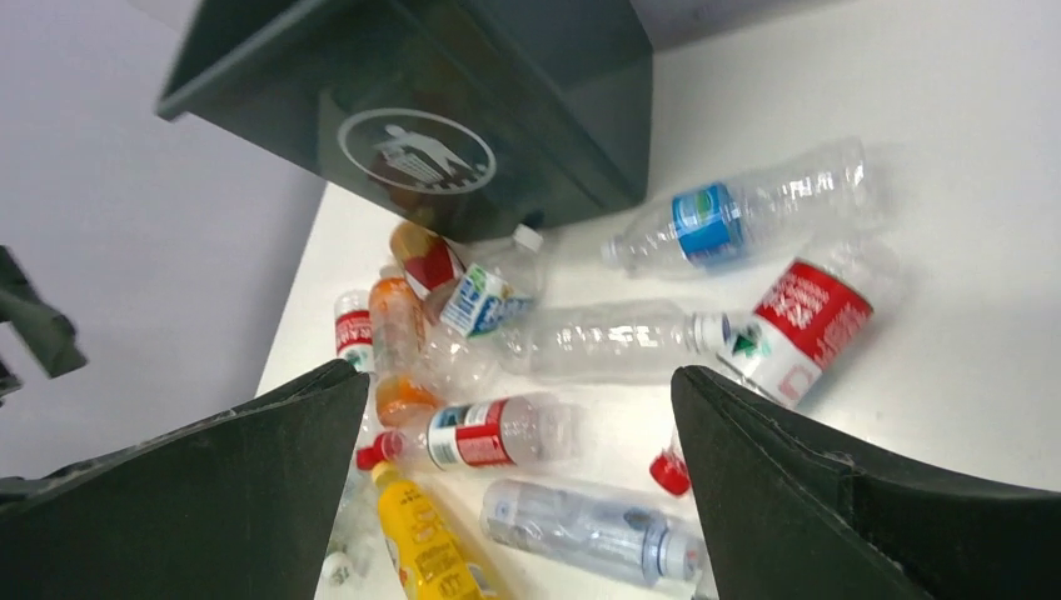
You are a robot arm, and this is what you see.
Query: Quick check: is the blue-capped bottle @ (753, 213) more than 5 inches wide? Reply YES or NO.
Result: NO.
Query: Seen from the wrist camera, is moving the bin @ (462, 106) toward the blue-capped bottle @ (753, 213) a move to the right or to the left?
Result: right
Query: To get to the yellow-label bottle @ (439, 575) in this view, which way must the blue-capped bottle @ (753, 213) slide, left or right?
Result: left
